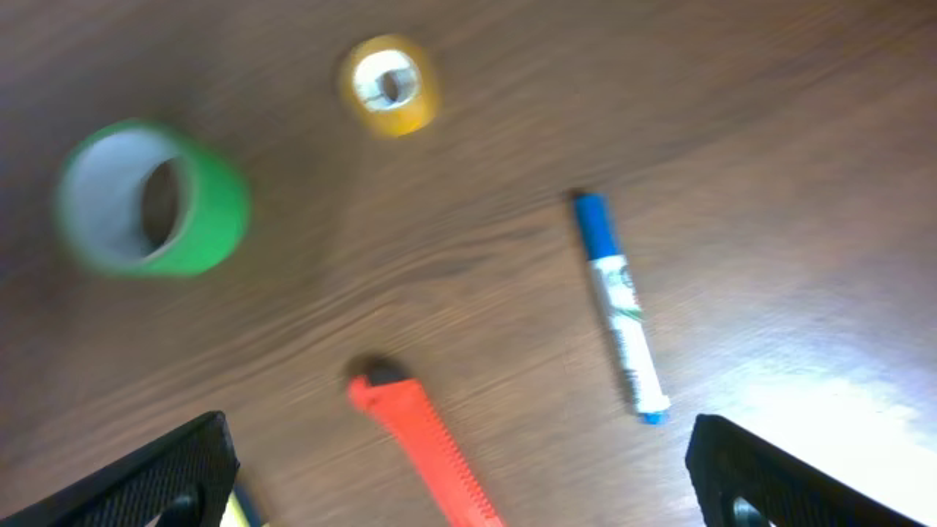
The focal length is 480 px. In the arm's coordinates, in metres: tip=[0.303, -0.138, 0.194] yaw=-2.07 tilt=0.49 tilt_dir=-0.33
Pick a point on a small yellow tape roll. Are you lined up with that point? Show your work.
Small yellow tape roll: at (388, 82)
Where the gripper would land: (495, 335)
Offset right in the image ~ -0.068 m
Offset up in the image ~ 0.163 m
Image right, in the arm's axes = (cos(yaw), sin(yaw)) = (cos(-2.07), sin(-2.07)) = (-0.479, -0.878)
Image up, in the arm's axes = (-sin(yaw), cos(yaw)) = (0.878, -0.479)
Move = offset right * image right + offset up * image up = -0.068 * (-0.479, -0.878) + 0.163 * (0.878, -0.479) = (0.176, -0.018) m
Target = tip + move = (0.303, -0.138) + (0.176, -0.018) = (0.479, -0.156) m
Distance to move = sqrt(0.176**2 + (-0.018)**2) = 0.177 m
Lined up (within 0.02 m)? 0.177 >= 0.02, so no
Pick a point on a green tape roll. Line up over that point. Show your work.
Green tape roll: at (112, 163)
Where the gripper would land: (495, 335)
Offset right in the image ~ -0.240 m
Offset up in the image ~ 0.107 m
Image right, in the arm's axes = (cos(yaw), sin(yaw)) = (cos(-2.07), sin(-2.07)) = (-0.479, -0.878)
Image up, in the arm's axes = (-sin(yaw), cos(yaw)) = (0.878, -0.479)
Move = offset right * image right + offset up * image up = -0.240 * (-0.479, -0.878) + 0.107 * (0.878, -0.479) = (0.209, 0.159) m
Target = tip + move = (0.303, -0.138) + (0.209, 0.159) = (0.512, 0.021) m
Distance to move = sqrt(0.209**2 + 0.159**2) = 0.263 m
Lined up to begin with (within 0.02 m)? 0.263 >= 0.02, so no
